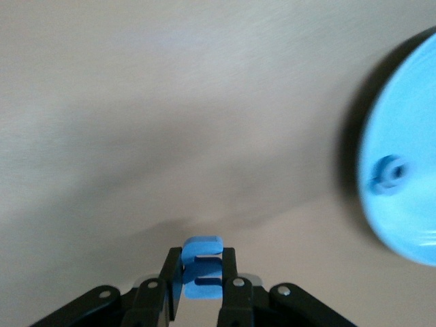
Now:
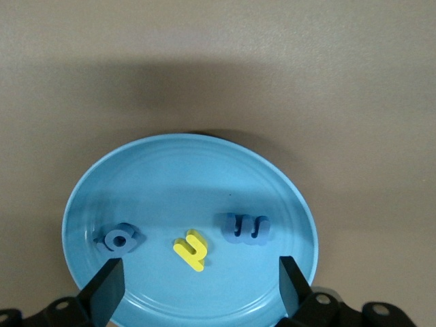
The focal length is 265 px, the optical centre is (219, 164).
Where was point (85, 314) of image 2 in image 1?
on the gripper
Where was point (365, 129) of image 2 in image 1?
out of view
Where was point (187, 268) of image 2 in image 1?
out of view
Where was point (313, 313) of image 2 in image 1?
on the gripper
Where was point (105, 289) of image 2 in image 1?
on the gripper
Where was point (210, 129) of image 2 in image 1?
out of view
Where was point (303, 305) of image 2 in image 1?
on the gripper
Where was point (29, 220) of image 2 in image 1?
[290, 198]
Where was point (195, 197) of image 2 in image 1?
out of view
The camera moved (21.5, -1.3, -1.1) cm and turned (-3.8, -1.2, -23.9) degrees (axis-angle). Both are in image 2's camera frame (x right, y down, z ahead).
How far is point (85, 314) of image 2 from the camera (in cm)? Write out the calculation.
Match in image 1: it moves with the camera, so can't triangulate
Depth ≈ 9.8 cm
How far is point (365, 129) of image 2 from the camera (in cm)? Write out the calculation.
Match in image 1: out of view, so can't triangulate
Depth ≈ 18.8 cm
